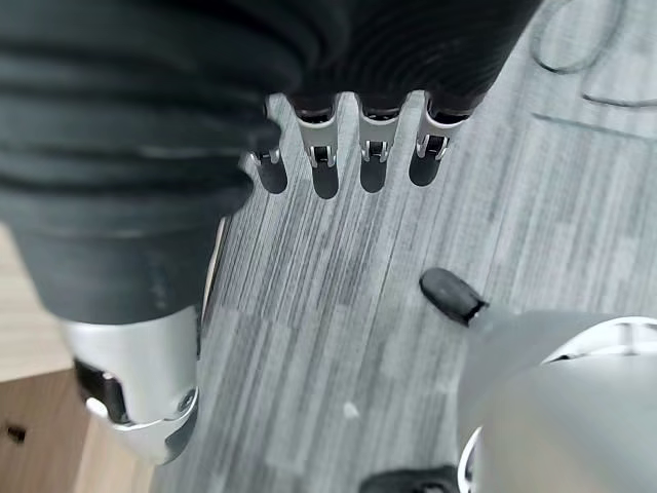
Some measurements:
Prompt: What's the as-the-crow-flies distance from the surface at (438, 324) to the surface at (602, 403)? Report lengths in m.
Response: 0.370m

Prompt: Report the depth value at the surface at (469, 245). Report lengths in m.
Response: 0.542m

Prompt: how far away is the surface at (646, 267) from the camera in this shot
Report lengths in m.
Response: 0.495m

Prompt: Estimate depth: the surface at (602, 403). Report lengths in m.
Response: 0.173m

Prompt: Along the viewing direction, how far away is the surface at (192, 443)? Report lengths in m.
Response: 0.577m

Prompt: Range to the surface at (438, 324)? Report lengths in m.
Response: 0.538m

